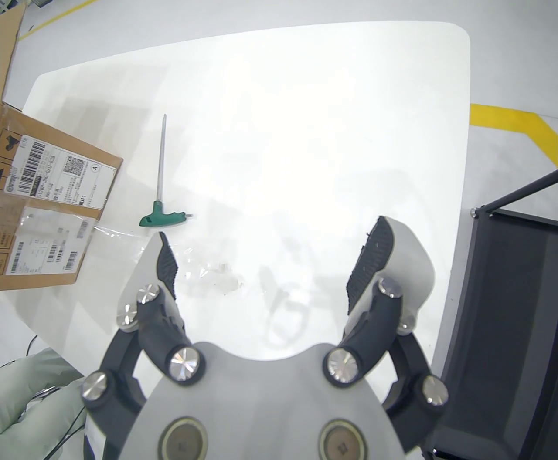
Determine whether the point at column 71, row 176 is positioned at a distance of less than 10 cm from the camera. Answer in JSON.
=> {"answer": false}
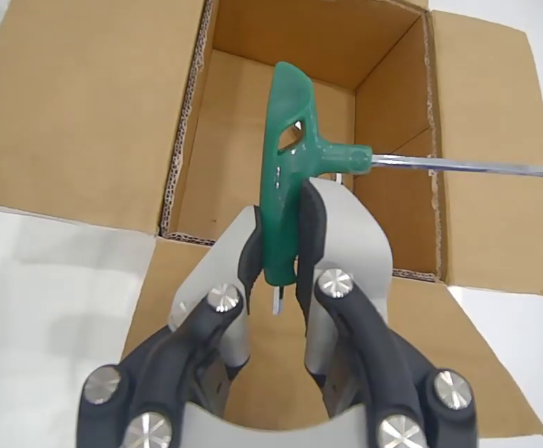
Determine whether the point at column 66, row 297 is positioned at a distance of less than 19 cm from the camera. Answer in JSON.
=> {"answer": false}
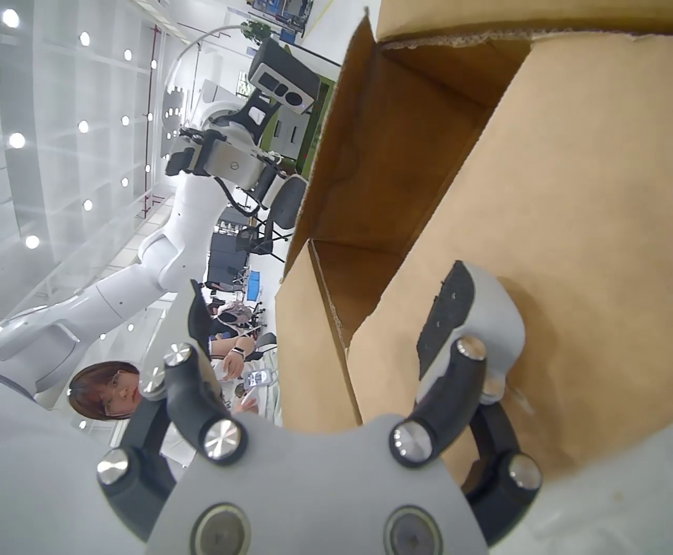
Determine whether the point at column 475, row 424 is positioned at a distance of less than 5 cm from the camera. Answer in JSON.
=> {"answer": false}
